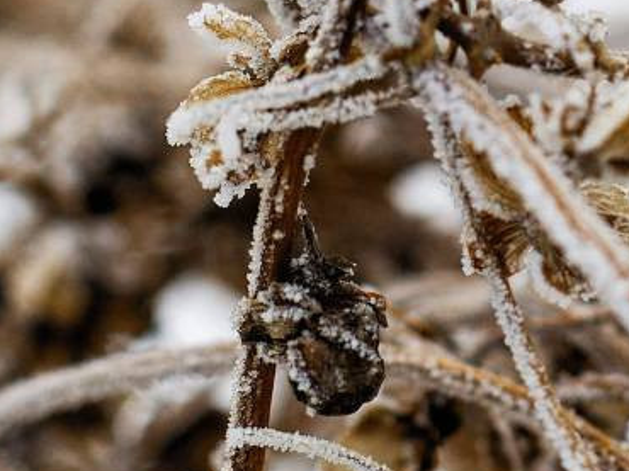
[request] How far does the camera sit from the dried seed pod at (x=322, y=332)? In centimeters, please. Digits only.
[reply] 14.9
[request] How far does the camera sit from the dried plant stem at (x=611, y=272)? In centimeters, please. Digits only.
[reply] 13.0
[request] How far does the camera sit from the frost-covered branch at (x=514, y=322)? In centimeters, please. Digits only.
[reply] 14.6
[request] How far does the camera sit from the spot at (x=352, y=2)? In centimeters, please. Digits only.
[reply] 14.2
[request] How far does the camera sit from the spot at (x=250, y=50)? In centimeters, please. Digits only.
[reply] 14.7
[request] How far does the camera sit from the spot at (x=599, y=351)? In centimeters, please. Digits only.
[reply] 19.2
